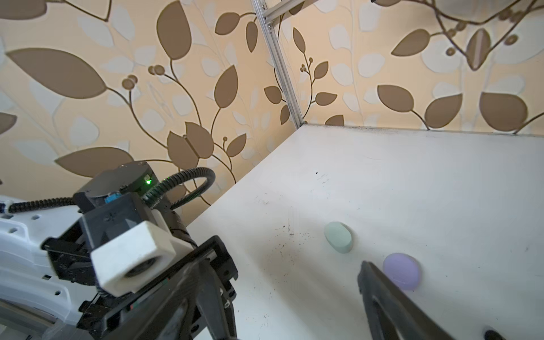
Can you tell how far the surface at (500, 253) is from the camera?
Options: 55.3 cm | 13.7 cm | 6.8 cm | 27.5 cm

27.5 cm

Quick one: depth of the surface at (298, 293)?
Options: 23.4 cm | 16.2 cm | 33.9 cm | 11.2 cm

33.9 cm

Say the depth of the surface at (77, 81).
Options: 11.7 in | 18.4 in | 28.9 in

18.4 in

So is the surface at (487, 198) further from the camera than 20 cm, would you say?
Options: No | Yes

Yes

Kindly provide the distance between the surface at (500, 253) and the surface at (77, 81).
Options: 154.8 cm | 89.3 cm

89.3 cm

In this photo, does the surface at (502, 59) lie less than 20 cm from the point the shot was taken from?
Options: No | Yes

No

